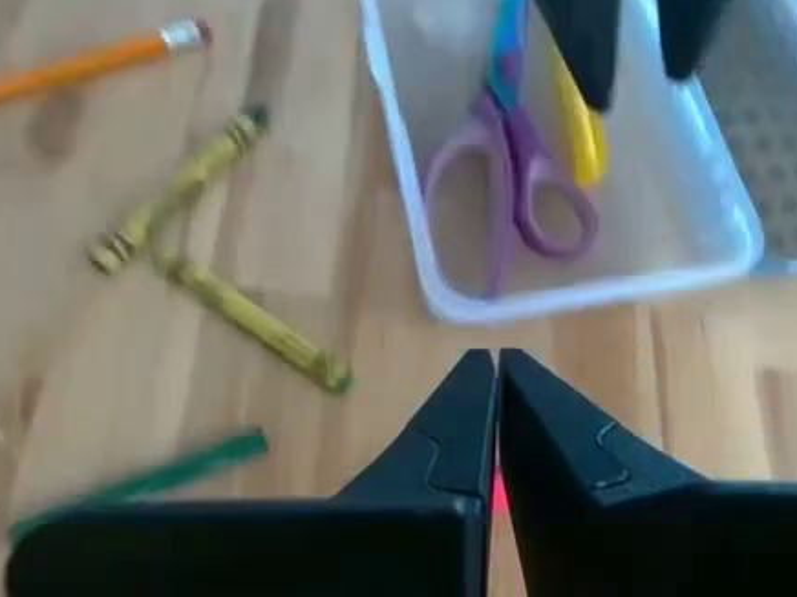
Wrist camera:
Operator: Reading the scene left to right like a line of text, which comes first, the orange pencil at pixel [21, 81] or the green stick at pixel [198, 464]?
(1) the orange pencil
(2) the green stick
Robot: (1) the orange pencil
Operator: A cursor meant for the green stick at pixel [198, 464] was placed on the orange pencil at pixel [21, 81] by mistake. Which direction, as seen in this photo, corrects it: left or right?
(1) right
(2) left
Robot: (1) right
Operator: Going from the top of the image toward the bottom, which do you get to later: the green stick at pixel [198, 464] or the purple scissors at pixel [505, 31]?
(1) the green stick
(2) the purple scissors
Robot: (1) the green stick
